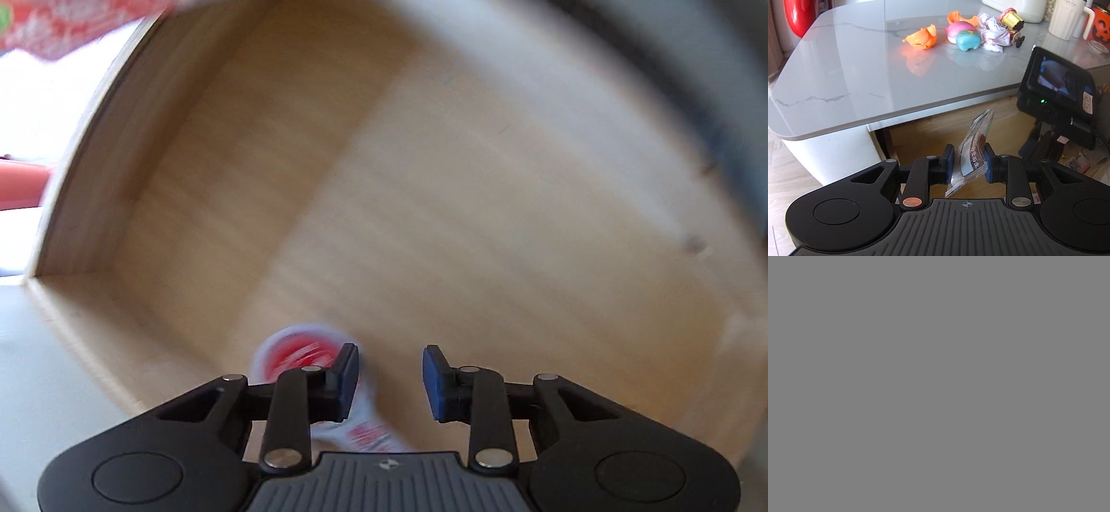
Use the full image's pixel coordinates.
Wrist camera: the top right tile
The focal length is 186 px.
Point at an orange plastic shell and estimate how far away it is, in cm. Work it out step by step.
Pixel: (921, 37)
Endpoints: (910, 45), (937, 33)
Span in pixels = sqrt((937 - 910)**2 + (45 - 33)**2) = 30 px
Real span ~ 4.1 cm
Depth = focal length * real span / span in pixels = 186 * 4.1 / 30 = 25.4 cm
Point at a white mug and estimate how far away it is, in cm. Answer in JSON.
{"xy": [1066, 14], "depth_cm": 39.7}
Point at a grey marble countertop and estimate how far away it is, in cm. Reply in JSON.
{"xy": [867, 69], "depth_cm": 21.3}
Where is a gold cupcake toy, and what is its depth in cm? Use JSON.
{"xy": [1012, 18], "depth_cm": 36.5}
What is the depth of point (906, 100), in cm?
18.2
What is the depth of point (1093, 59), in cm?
39.5
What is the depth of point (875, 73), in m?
0.207
